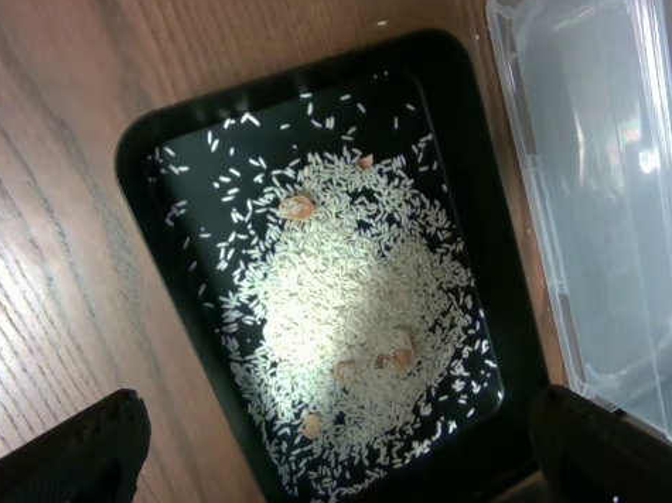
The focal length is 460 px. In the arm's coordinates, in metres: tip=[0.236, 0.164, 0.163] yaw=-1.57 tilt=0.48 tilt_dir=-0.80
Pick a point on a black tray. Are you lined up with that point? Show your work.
Black tray: pixel (471, 465)
Going straight down, the gripper lands at: (227, 270)
Gap right in the picture ≈ 0.164 m
Gap up in the picture ≈ -0.146 m
Picture right, in the arm's axes = (cos(yaw), sin(yaw)) = (cos(-1.57), sin(-1.57)) = (0.001, -1.000)
Picture up, in the arm's axes = (-sin(yaw), cos(yaw)) = (1.000, 0.001)
Move = gap right × picture right + gap up × picture up = 0.164 × (0.001, -1.000) + (-0.146) × (1.000, 0.001) = (-0.146, -0.164) m
Goal = tip + move = (0.236, 0.164) + (-0.146, -0.164) = (0.090, 0.000) m
Length of the move = √((-0.146)² + (-0.164)²) = 0.220 m
Lined up (within 0.02 m)? 0.220 ≥ 0.02, so no
